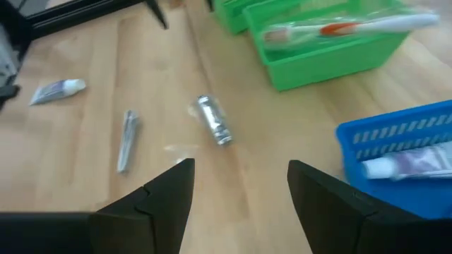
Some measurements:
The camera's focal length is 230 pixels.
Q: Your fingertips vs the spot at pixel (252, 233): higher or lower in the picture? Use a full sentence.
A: In the picture, the fingertips appear higher than the spot at pixel (252, 233).
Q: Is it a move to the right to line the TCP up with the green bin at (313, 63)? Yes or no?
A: yes
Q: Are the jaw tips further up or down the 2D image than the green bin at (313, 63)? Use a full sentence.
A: In the 2D image, the jaw tips appear further down.
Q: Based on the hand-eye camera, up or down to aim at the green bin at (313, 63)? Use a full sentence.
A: To point right at the green bin at (313, 63), the image-frame shift for the gripper is up.
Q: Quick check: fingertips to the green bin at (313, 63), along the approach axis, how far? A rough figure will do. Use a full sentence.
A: Along where the gripper points, the separation between its tips and the green bin at (313, 63) is 14 cm.
